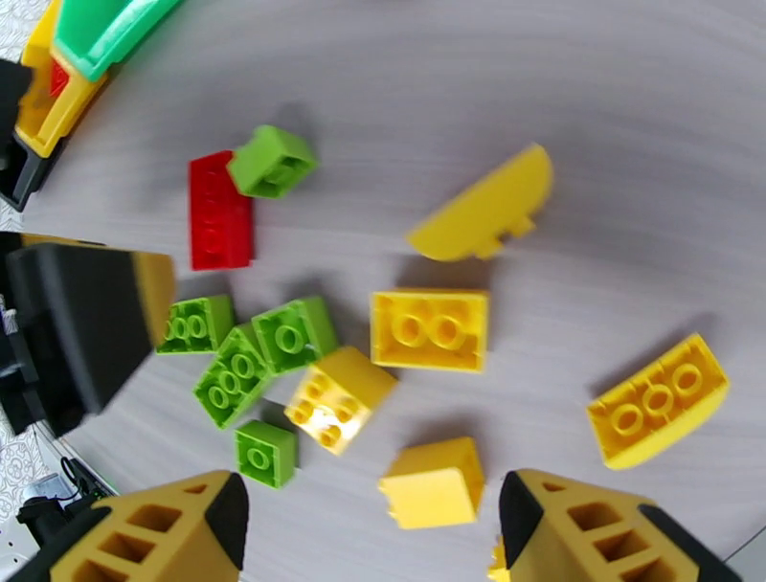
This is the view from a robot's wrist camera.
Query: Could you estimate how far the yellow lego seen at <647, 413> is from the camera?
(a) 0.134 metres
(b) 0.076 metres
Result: a
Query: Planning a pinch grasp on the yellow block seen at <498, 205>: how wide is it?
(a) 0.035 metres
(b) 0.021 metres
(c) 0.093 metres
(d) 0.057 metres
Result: b
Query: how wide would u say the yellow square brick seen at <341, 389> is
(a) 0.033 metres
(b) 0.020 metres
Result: a
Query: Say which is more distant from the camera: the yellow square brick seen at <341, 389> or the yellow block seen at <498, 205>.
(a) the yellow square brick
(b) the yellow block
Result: a
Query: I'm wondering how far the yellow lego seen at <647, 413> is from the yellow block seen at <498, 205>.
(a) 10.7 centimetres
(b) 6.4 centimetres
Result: a
